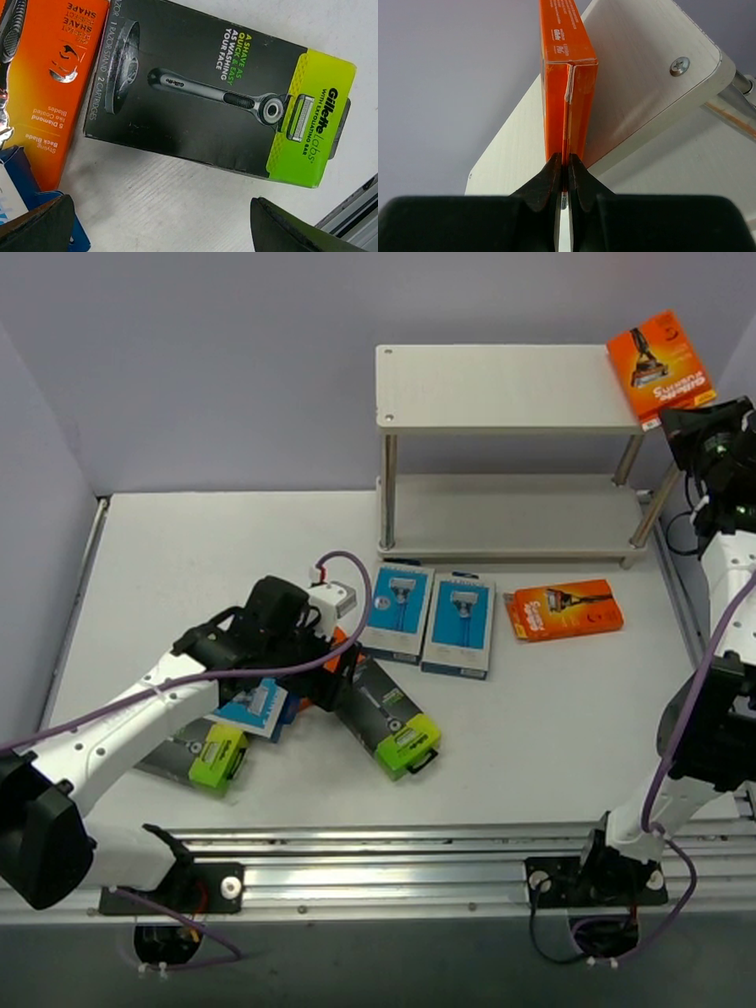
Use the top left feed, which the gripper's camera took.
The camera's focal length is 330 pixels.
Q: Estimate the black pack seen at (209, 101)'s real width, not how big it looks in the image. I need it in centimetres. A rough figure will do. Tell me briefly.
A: Roughly 10 centimetres.
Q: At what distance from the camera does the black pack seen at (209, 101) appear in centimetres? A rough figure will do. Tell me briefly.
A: 22 centimetres or so.
